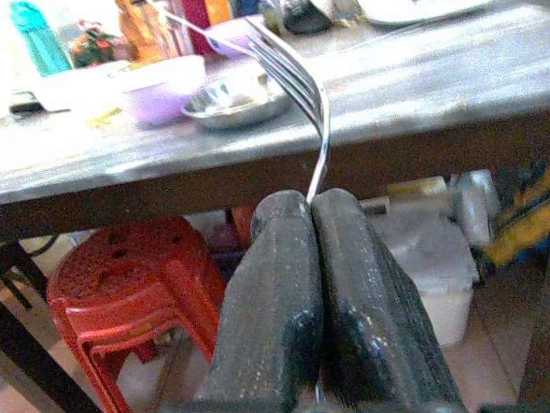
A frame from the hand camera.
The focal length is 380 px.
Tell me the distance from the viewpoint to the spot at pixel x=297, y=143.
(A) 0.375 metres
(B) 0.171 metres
(A) 0.375 metres
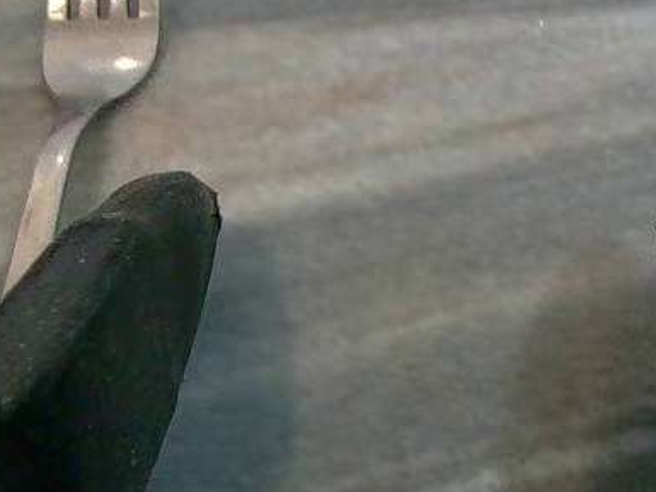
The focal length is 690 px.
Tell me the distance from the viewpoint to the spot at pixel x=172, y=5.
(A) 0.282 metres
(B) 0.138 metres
(B) 0.138 metres
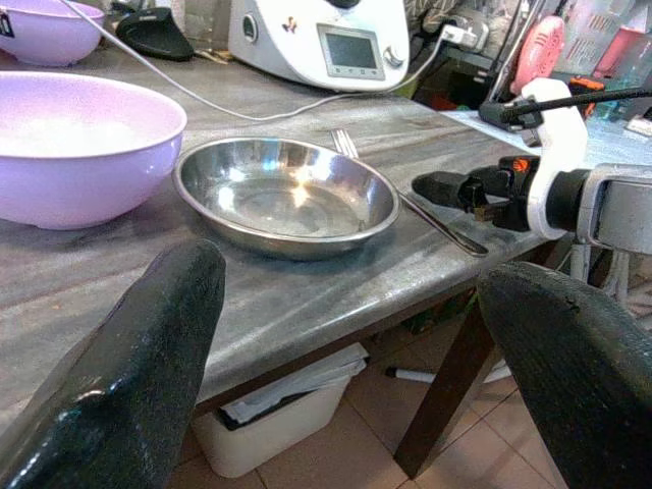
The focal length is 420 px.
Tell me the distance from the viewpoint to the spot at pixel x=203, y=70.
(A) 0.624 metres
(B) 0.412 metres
(A) 0.624 metres
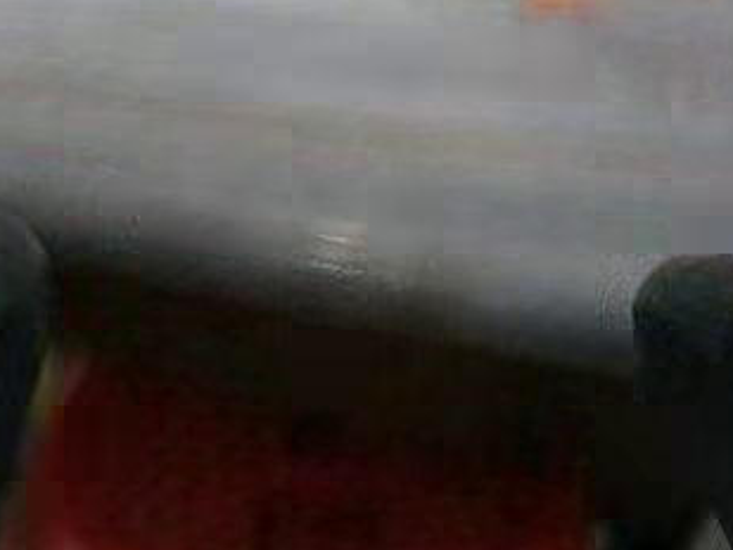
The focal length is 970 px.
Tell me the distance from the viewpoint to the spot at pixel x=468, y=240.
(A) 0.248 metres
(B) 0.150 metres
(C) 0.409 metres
(A) 0.248 metres
